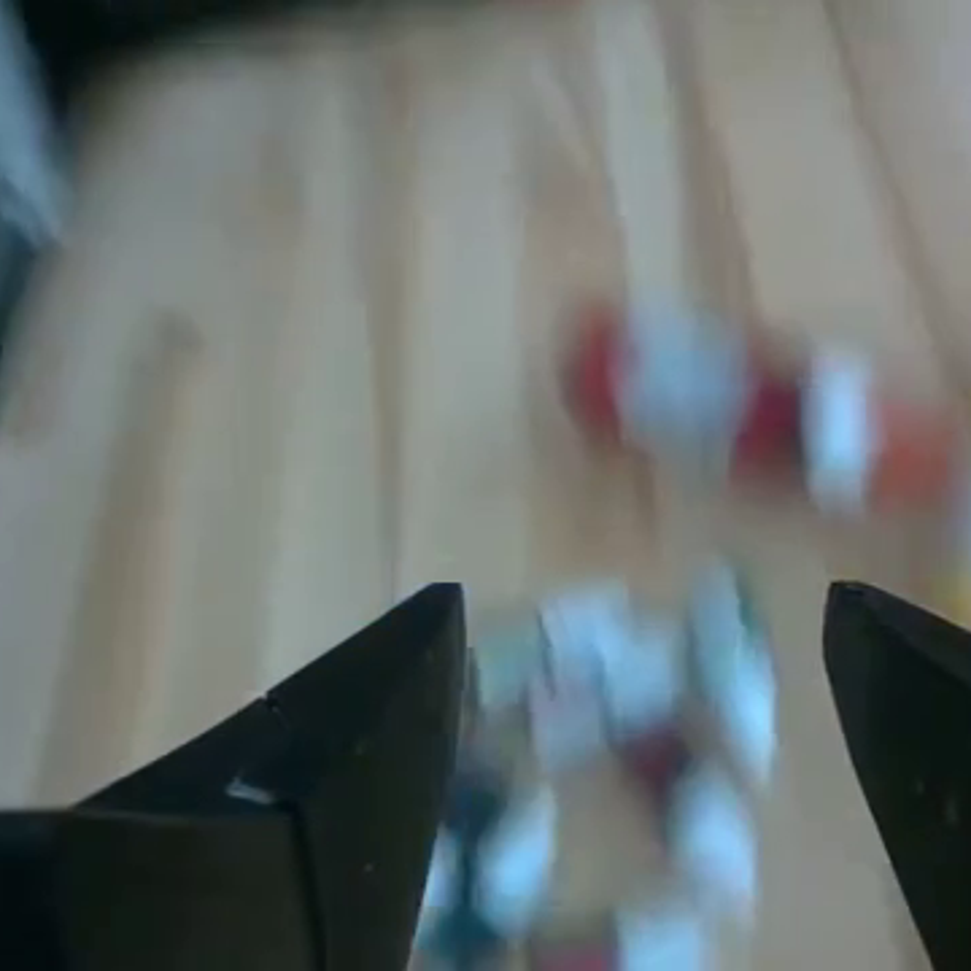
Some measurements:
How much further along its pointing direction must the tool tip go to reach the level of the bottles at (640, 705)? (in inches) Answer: Approximately 4.2 inches
